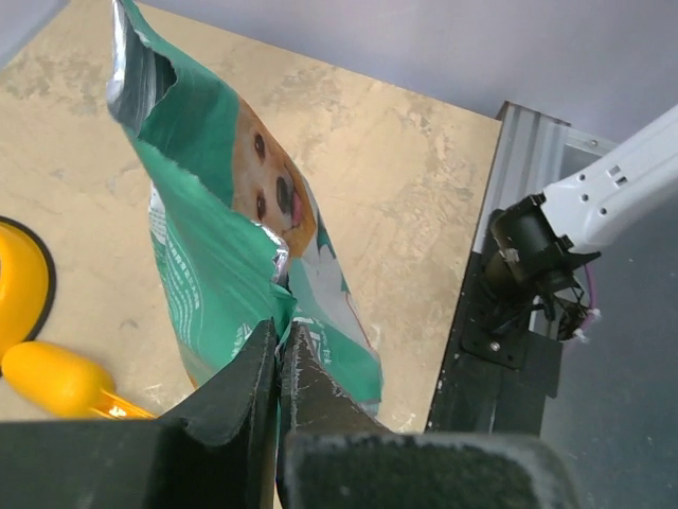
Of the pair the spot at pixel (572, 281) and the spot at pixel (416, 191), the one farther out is the spot at pixel (416, 191).
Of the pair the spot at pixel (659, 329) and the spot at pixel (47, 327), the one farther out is the spot at pixel (659, 329).
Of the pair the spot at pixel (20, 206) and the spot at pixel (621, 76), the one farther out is the spot at pixel (621, 76).
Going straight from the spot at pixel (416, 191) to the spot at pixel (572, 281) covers twenty-four centimetres.
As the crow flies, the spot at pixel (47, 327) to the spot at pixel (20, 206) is seventeen centimetres.
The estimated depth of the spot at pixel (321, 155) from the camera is sixty-two centimetres.
